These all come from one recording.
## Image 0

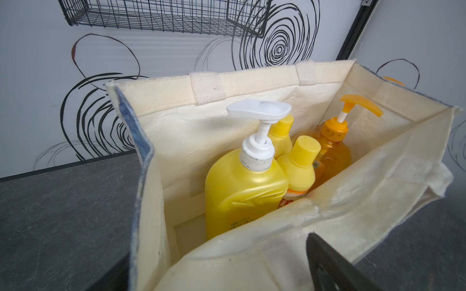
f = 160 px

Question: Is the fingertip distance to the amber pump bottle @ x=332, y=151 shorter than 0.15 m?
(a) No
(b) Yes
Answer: a

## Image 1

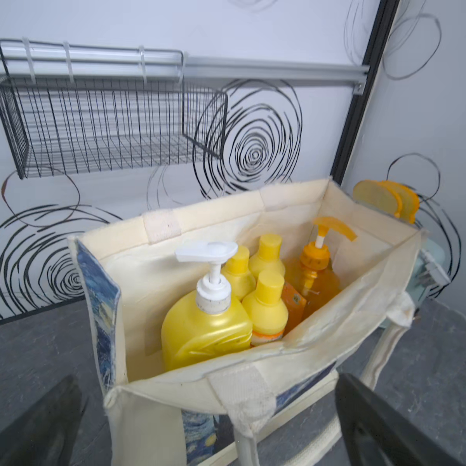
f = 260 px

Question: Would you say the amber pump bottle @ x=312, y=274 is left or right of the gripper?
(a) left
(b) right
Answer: b

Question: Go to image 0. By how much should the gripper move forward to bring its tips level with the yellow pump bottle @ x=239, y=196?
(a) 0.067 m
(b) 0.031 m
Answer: a

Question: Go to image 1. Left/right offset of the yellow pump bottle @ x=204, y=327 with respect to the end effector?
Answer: left: 0.003 m

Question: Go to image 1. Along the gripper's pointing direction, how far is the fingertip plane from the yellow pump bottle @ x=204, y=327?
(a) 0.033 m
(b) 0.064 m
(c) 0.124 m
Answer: c

